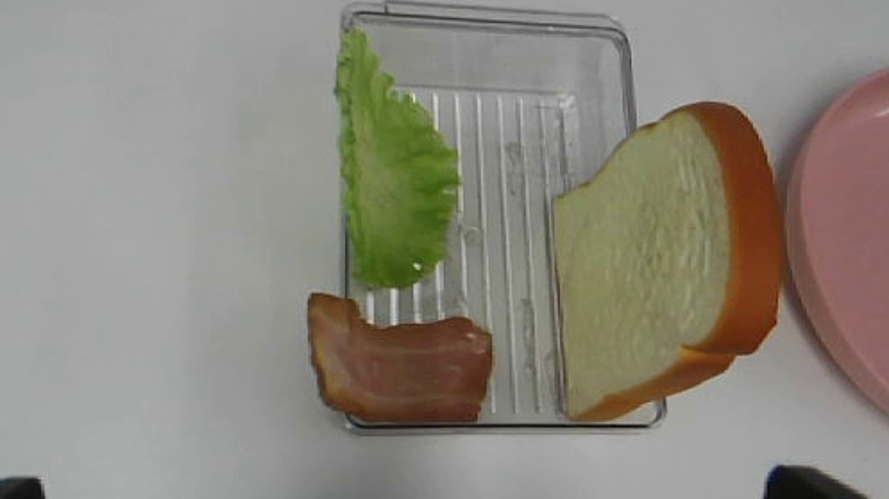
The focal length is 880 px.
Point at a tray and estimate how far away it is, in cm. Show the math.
Position in the image: (526, 90)
Edge pixels: (494, 10), (506, 430)
Size in the image = √((506 − 494)² + (430 − 10)²) = 420 px
True size ≈ 19.6 cm
Depth = focal length × true size ÷ size in the image = 880 × 19.6 ÷ 420 = 41.1 cm
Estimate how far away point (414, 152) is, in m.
0.423
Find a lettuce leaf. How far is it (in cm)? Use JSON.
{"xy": [399, 167], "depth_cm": 41.7}
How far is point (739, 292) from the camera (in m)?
0.289
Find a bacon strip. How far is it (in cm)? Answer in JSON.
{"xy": [406, 372], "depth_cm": 39.0}
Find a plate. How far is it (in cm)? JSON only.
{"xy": [884, 197], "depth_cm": 46.0}
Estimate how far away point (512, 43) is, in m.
0.415
